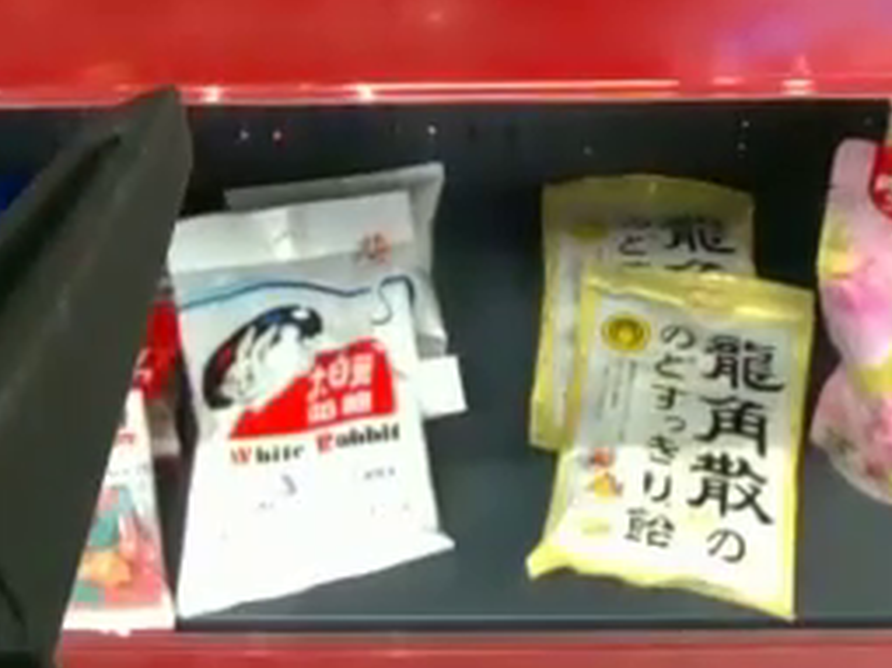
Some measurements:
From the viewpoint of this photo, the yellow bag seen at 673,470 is 591mm away.
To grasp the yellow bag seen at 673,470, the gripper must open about 117mm.
